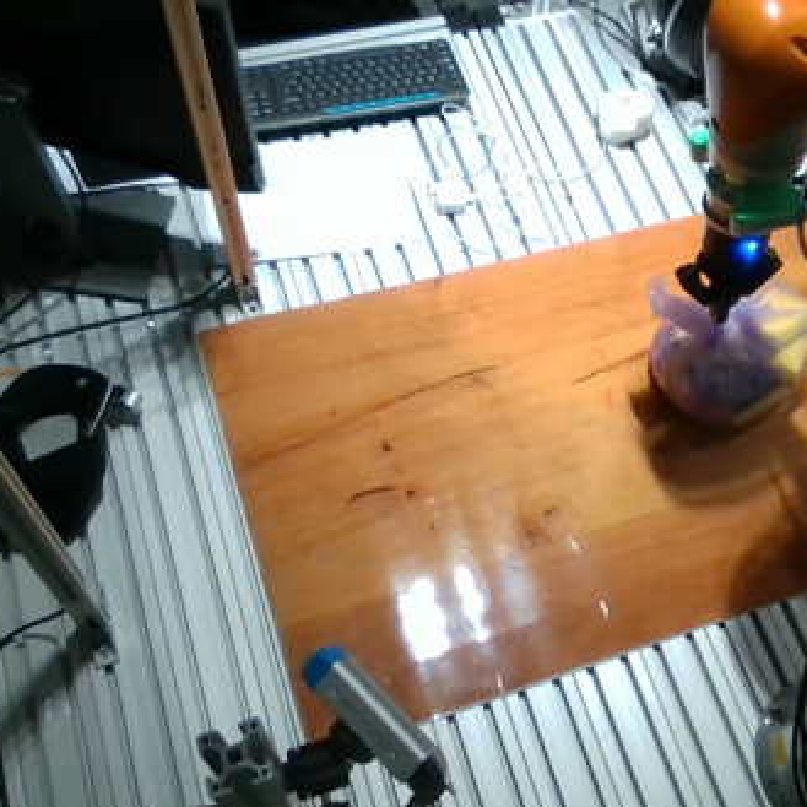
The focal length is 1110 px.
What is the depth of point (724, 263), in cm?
125.5
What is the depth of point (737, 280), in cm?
129.0
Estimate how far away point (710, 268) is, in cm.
125.7
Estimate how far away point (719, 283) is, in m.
1.274
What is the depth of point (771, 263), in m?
1.286
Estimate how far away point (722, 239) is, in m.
1.207
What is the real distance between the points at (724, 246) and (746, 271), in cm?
6.6
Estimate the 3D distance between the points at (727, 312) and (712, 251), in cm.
12.4
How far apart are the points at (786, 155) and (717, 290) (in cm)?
22.9
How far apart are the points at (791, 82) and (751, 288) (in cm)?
33.7
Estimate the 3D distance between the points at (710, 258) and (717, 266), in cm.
1.7
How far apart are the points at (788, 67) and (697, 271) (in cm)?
31.1
